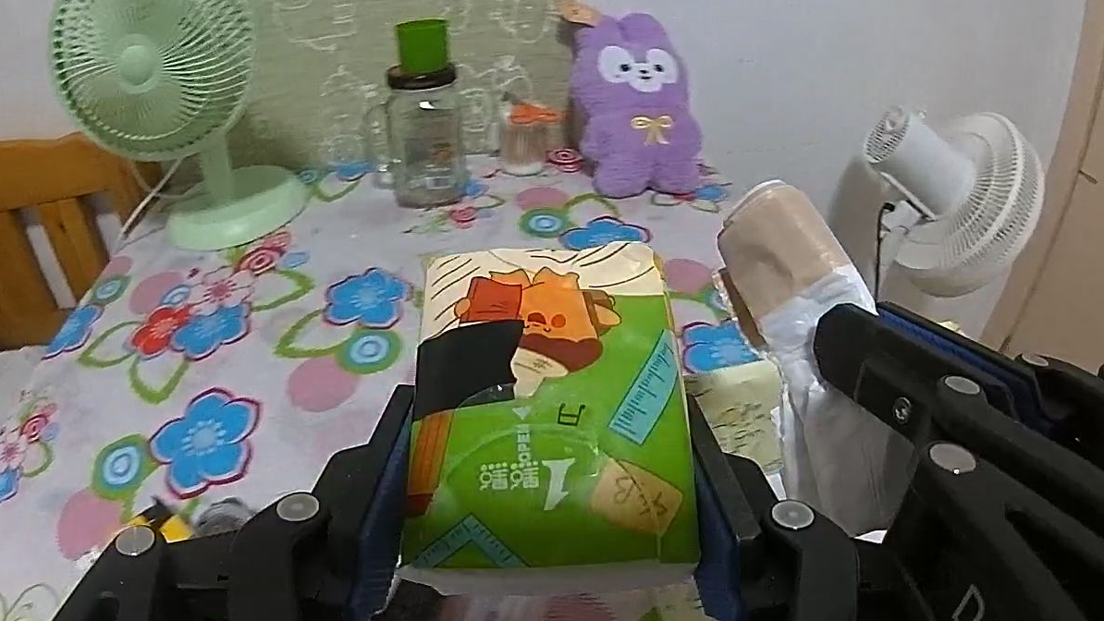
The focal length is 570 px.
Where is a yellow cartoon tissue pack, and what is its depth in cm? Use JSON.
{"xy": [552, 461], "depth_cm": 9.1}
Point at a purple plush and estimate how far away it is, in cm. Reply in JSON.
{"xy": [629, 81], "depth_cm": 59.1}
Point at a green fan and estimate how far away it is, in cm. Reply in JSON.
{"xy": [156, 18], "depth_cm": 35.8}
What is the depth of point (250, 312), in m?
0.434
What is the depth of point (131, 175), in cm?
59.5
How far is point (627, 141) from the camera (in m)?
0.585
